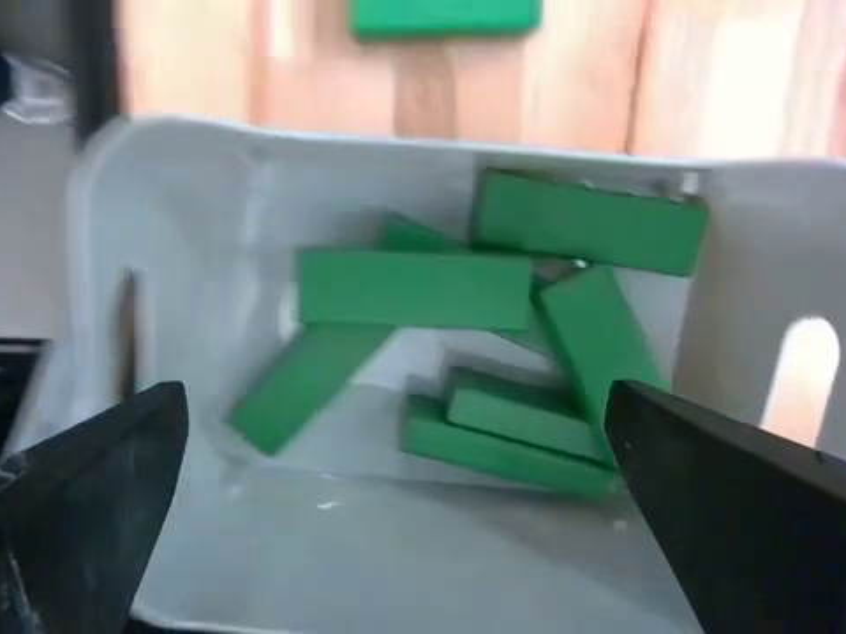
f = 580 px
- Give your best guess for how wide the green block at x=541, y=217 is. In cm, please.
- roughly 2.2 centimetres
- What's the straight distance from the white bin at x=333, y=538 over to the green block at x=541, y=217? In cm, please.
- roughly 12.7 centimetres
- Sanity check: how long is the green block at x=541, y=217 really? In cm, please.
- roughly 7.2 centimetres
